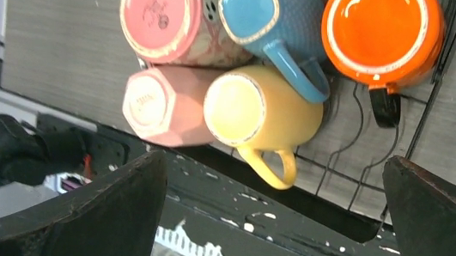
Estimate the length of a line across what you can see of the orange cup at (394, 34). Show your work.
Real size ≈ 7.7 cm
Endpoints: (343, 73), (438, 2)
Size in pixels = √((438 - 343)² + (73 - 2)²) = 119 px
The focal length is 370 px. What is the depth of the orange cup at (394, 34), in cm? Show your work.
Depth = focal length · real size / size in pixels = 370 · 7.7 / 119 = 23.9 cm
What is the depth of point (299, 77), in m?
0.300
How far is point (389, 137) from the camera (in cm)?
36.1
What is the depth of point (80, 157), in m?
0.529
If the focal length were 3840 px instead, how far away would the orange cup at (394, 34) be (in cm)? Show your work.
Depth = focal length · real size / size in pixels = 3840 · 7.7 / 119 = 248.5 cm
